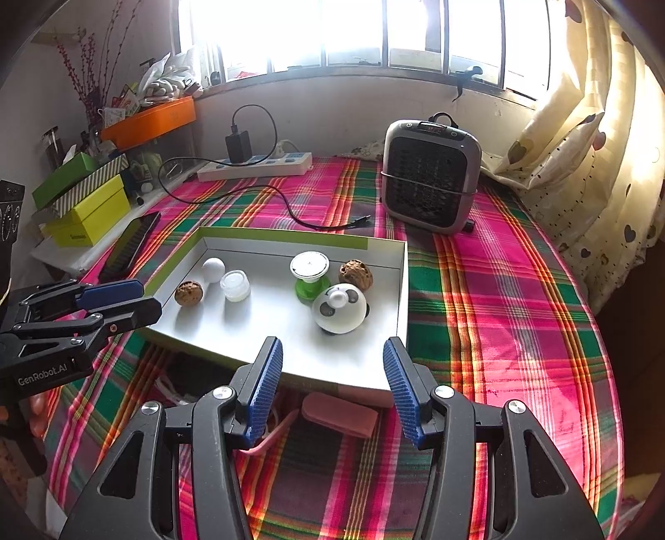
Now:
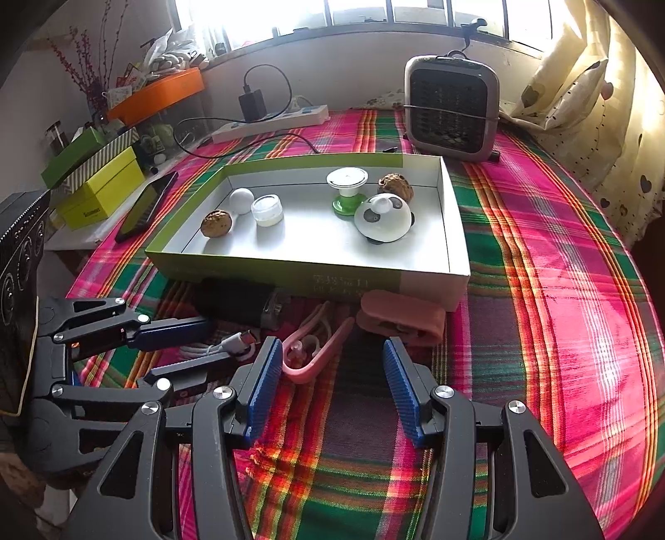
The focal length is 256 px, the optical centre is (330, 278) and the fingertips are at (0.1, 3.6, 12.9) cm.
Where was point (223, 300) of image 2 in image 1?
[190, 379]
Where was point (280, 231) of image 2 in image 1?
[246, 309]
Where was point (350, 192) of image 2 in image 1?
[312, 280]
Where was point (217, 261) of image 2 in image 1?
[185, 344]
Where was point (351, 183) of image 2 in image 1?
[312, 274]
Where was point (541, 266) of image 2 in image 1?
[490, 358]
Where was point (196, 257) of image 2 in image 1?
[167, 337]
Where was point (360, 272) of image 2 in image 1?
[303, 379]
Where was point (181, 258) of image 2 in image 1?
[154, 332]
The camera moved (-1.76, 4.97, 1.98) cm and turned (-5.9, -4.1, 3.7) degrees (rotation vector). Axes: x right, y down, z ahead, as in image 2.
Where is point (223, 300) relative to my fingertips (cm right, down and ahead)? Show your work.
Same point in image 1: (190, 379)
Lens distortion: too large to triangulate
Depth by eye ≈ 15.2 cm
Right of the camera ≈ -6.8 cm
Down from the camera ≈ 1.4 cm
From the fingertips = (right, down, depth) − fingertips = (-6.8, 1.4, 15.2) − (0.1, 3.6, 12.9) = (-6.9, -2.2, 2.3) cm
Is that point where the fingertips would close? no
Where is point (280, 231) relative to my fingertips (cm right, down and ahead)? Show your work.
Same point in image 1: (246, 309)
Lens distortion: small
Without the rotation = (246, 309) rotated by (5.9, 4.1, -3.7) degrees = (268, 287)
Parallax in y = 287 − 231 = 56 px
Pixels from centre = 287 − 278 = 9 px
Depth = (focal length × move down − pixels from centre × move ahead) / parallax = (256 × 4.97 − 9 × 1.98) / 56 = (1272.32 − 17.82) / 56 = 1254.5 / 56 = 22.4 cm
Right of the camera ≈ -4.5 cm
Down from the camera ≈ -4.2 cm
From the fingertips = (right, down, depth) − fingertips = (-4.5, -4.2, 22.4) − (0.1, 3.6, 12.9) = (-4.6, -7.8, 9.5) cm
Is that point where the fingertips would close? no
